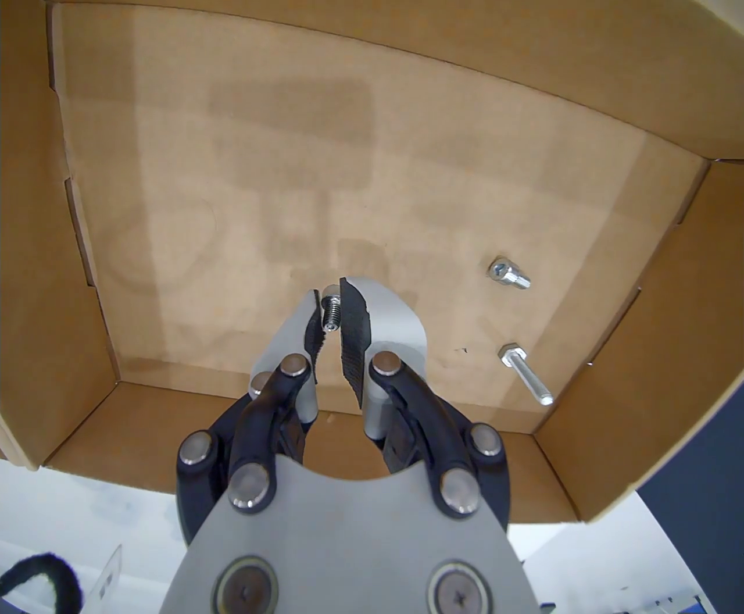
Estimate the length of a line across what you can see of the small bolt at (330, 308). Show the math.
Actual size ≈ 2.2 cm
Opposite edges: (330, 285), (331, 331)
Size in the image = sqrt((331 - 330)^2 + (331 - 285)^2) = 46 px
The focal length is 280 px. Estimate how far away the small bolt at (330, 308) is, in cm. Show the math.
Depth = focal length * actual size / size in the image = 280 * 2.2 / 46 = 13.4 cm
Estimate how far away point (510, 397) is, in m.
0.19
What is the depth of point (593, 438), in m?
0.16
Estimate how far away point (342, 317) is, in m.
0.12
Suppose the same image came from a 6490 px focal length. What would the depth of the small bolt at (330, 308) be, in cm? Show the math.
Depth = focal length * actual size / size in the image = 6490 * 2.2 / 46 = 310.4 cm
